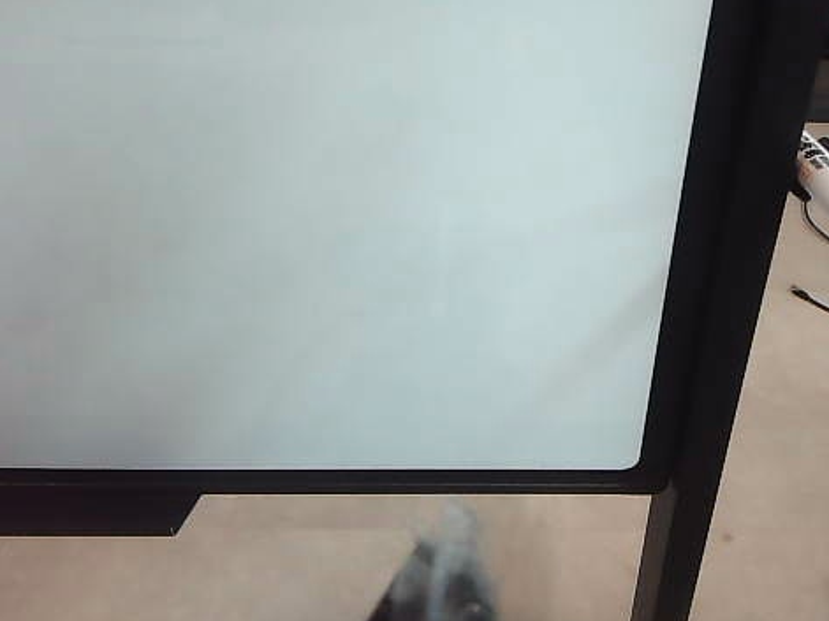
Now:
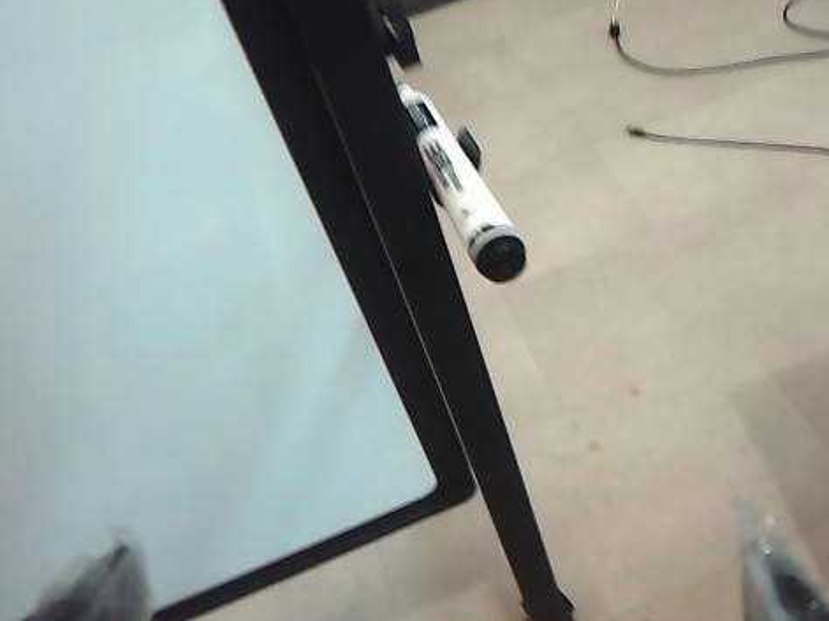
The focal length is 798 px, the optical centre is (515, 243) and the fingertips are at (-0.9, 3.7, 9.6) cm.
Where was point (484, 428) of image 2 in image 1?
[708, 435]
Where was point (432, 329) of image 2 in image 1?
[722, 306]
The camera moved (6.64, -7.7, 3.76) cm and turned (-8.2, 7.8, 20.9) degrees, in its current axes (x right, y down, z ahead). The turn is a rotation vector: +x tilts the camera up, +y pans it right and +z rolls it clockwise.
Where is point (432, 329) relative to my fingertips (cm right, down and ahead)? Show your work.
In image 1: (722, 306)
Lens distortion: small
Corrected for the turn = (722, 306) rotated by (8.2, -7.8, -20.9) degrees = (600, 137)
Shift in y = 137 - 329 = -192 px
Pixels from centre = 137 - 243 = -106 px
Depth = (focal length * move down - pixels from centre * move ahead) / shift = (798 * (-7.7) - (-106) * 3.76) / (-192) = (-6144.6 - (-398.56)) / (-192) = -5746.04 / (-192) = 29.9 cm
Right of the camera = (x - centre x) * depth / focal length = (432 - 515) * 29.9 / 798 = -3.1 cm
Down from the camera = (y - centre y) * depth / focal length = (329 - 243) * 29.9 / 798 = 3.2 cm
Offset = (right, down, depth) - fingertips = (-3.1, 3.2, 29.9) - (-0.9, 3.7, 9.6) = (-2.2, -0.5, 20.3) cm
Between the fingers? no
